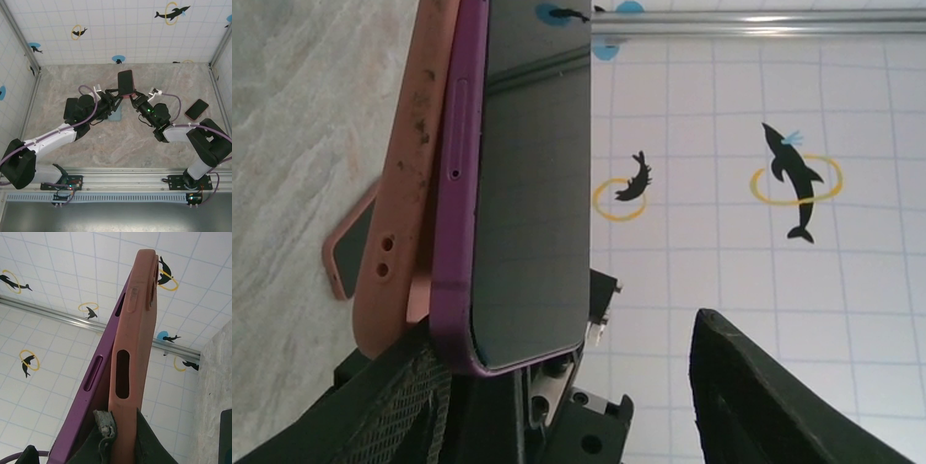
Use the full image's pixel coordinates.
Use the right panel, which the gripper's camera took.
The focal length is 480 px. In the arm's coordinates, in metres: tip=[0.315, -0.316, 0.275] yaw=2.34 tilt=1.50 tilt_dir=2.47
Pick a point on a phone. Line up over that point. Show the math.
Phone: pixel (537, 119)
Where the gripper would land: (515, 335)
Error right in the image ≈ 0.032 m
Error up in the image ≈ 0.036 m
Image right, in the arm's axes = (cos(yaw), sin(yaw)) = (cos(2.34), sin(2.34)) = (-0.696, 0.718)
Image up, in the arm's axes = (-sin(yaw), cos(yaw)) = (-0.718, -0.696)
Move = error right · image right + error up · image up = 0.032 · (-0.696, 0.718) + 0.036 · (-0.718, -0.696) = (-0.048, -0.002) m
Target = tip + move = (0.315, -0.316) + (-0.048, -0.002) = (0.267, -0.318) m
Distance to move = √((-0.048)² + (-0.002)²) = 0.048 m
Lined up already (within 0.02 m)? 0.048 ≥ 0.02, so no
